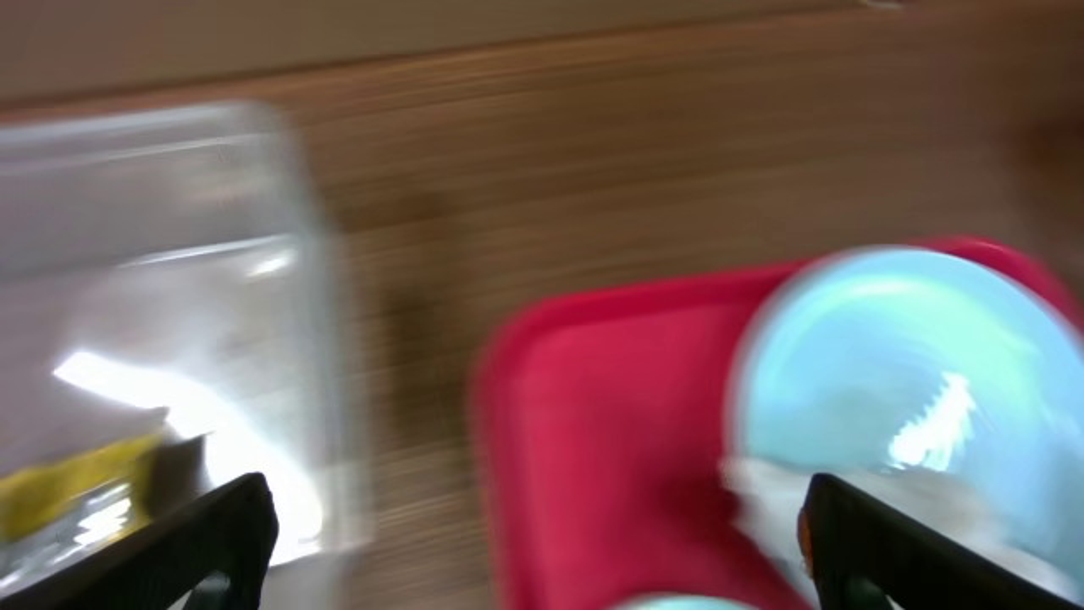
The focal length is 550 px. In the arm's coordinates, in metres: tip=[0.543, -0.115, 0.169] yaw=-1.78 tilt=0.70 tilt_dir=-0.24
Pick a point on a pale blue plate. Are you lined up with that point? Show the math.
Pale blue plate: at (912, 366)
Going straight down, the gripper lands at: (527, 463)
Gap right in the image ≈ 0.193 m
Gap up in the image ≈ 0.048 m
Image right, in the arm's axes = (cos(yaw), sin(yaw)) = (cos(-1.78), sin(-1.78)) = (-0.208, -0.978)
Image up, in the arm's axes = (-sin(yaw), cos(yaw)) = (0.978, -0.208)
Move = gap right * image right + gap up * image up = 0.193 * (-0.208, -0.978) + 0.048 * (0.978, -0.208) = (0.007, -0.199) m
Goal = tip + move = (0.543, -0.115) + (0.007, -0.199) = (0.550, -0.314) m
Distance to move = sqrt(0.007^2 + (-0.199)^2) = 0.199 m
Lined up (within 0.02 m)? 0.199 >= 0.02, so no
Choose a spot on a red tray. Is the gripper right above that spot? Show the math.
Red tray: at (603, 371)
Going straight down, the gripper lands at: (527, 463)
Gap right in the image ≈ 0.037 m
Gap up in the image ≈ 0.045 m
Image right, in the arm's axes = (cos(yaw), sin(yaw)) = (cos(-1.78), sin(-1.78)) = (-0.208, -0.978)
Image up, in the arm's axes = (-sin(yaw), cos(yaw)) = (0.978, -0.208)
Move = gap right * image right + gap up * image up = 0.037 * (-0.208, -0.978) + 0.045 * (0.978, -0.208) = (0.036, -0.046) m
Goal = tip + move = (0.543, -0.115) + (0.036, -0.046) = (0.579, -0.161) m
Distance to move = sqrt(0.036^2 + (-0.046)^2) = 0.058 m
Lined up (within 0.02 m)? 0.058 >= 0.02, so no
